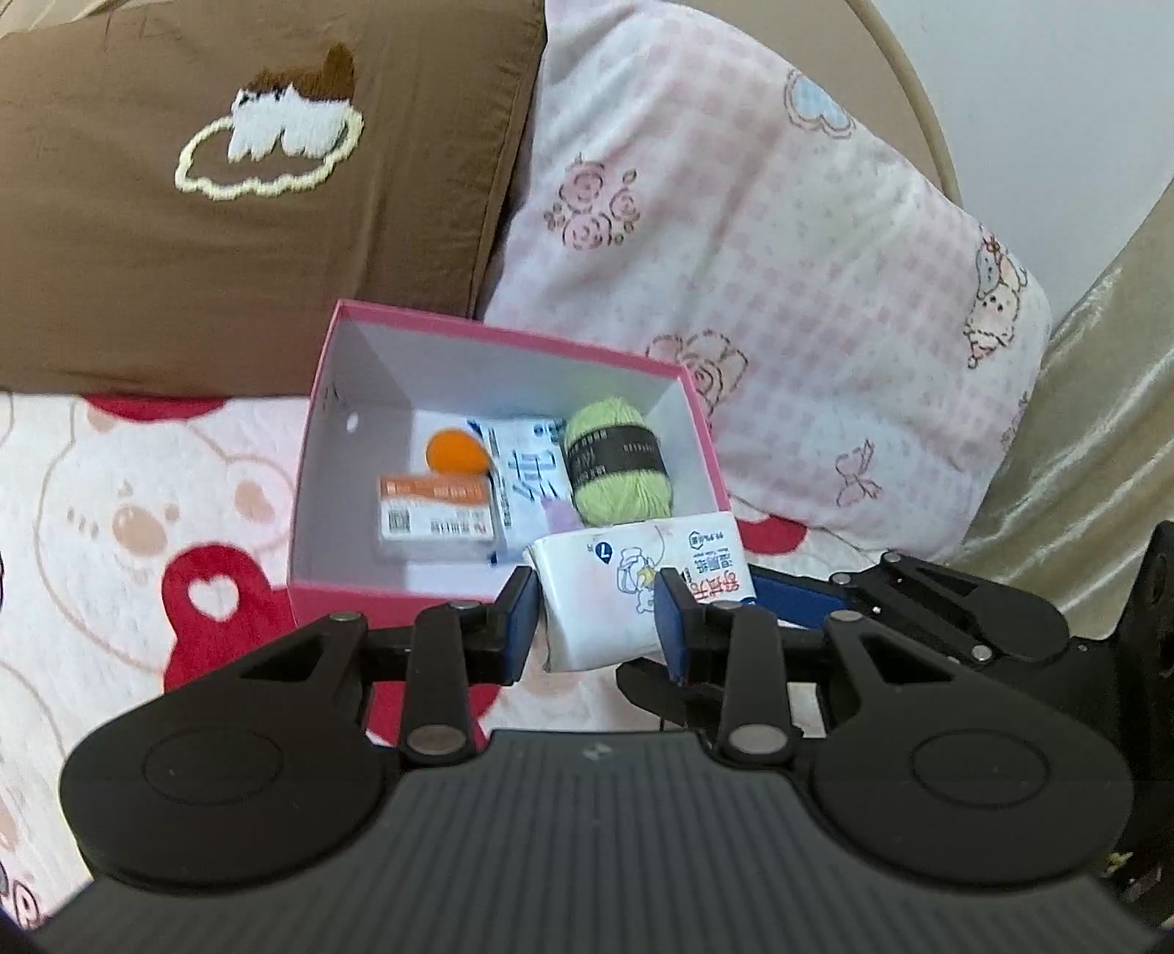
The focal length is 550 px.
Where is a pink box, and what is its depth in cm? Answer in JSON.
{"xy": [397, 372], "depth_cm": 40.1}
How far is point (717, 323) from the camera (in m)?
0.448
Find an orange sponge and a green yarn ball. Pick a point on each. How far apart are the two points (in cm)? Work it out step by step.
Orange sponge: at (454, 452), depth: about 39.8 cm
Green yarn ball: at (637, 494), depth: about 41.0 cm
Offset across the image: about 14.0 cm
Depth offset = 41.0 - 39.8 = 1.2 cm
Total distance = sqrt(offset across the image^2 + depth offset^2) = sqrt(14.0^2 + 1.2^2) = 14.1 cm
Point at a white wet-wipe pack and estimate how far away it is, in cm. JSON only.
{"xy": [596, 577], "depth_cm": 15.3}
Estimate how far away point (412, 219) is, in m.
0.347
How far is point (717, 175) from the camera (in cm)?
36.9
